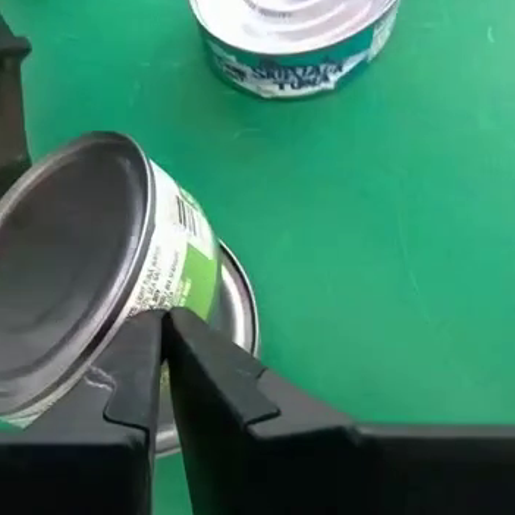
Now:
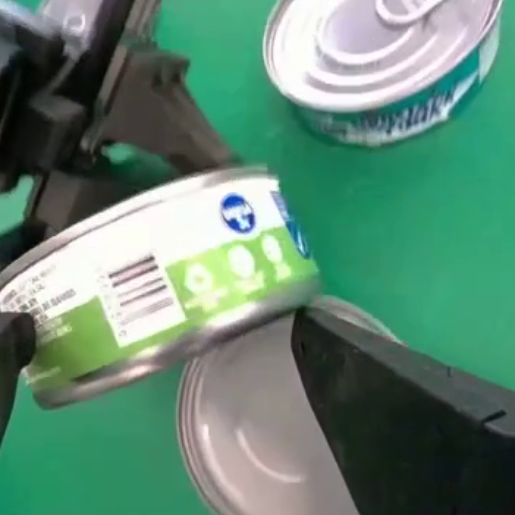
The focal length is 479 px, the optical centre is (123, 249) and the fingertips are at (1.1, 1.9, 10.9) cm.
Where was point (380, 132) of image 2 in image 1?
[274, 84]
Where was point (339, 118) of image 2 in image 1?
[242, 58]
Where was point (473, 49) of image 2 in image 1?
[370, 24]
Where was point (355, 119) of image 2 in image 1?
[255, 64]
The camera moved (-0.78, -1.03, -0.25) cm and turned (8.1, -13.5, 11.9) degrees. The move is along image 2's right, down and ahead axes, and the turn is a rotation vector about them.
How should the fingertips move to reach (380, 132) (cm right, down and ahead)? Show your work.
Match in image 1: (274, 84)
Lens distortion: small
With the camera's turn undone = (274, 84) rotated by (-8.1, 13.5, -11.9) degrees = (365, 103)
Shift in y = 103 − 132 = -29 px
Pixels from centre = 103 − 249 = -146 px
Depth = (focal length × move down − pixels from centre × move ahead) ÷ shift = (479 × (-1.03) − (-146) × (-0.25)) ÷ (-29) = (-493.37 − 36.5) ÷ (-29) = -529.87 ÷ (-29) = 18.3 cm
Right of the camera = (x − centre x) × depth ÷ focal length = (380 − 123) × 18.3 ÷ 479 = 9.8 cm
Down from the camera = (y − centre y) × depth ÷ focal length = (132 − 249) × 18.3 ÷ 479 = -4.5 cm
Offset = (right, down, depth) − fingertips = (9.8, -4.5, 18.3) − (1.1, 1.9, 10.9) = (8.7, -6.4, 7.4) cm
Between the fingers? no
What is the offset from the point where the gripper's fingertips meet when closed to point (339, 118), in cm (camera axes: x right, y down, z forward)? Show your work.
Match in image 1: (242, 58)
Lens distortion: small
With the camera's turn undone = (242, 58) rotated by (-8.1, 13.5, -11.9) degrees = (323, 88)
Shift in y = 88 − 118 = -30 px
Pixels from centre = 88 − 249 = -161 px
Depth = (focal length × move down − pixels from centre × move ahead) ÷ shift = (479 × (-1.03) − (-161) × (-0.25)) ÷ (-30) = (-493.37 − 40.25) ÷ (-30) = -533.62 ÷ (-30) = 17.8 cm
Right of the camera = (x − centre x) × depth ÷ focal length = (339 − 123) × 17.8 ÷ 479 = 8.0 cm
Down from the camera = (y − centre y) × depth ÷ focal length = (118 − 249) × 17.8 ÷ 479 = -4.9 cm
Offset = (right, down, depth) − fingertips = (8.0, -4.9, 17.8) − (1.1, 1.9, 10.9) = (6.9, -6.8, 6.9) cm
Between the fingers? no
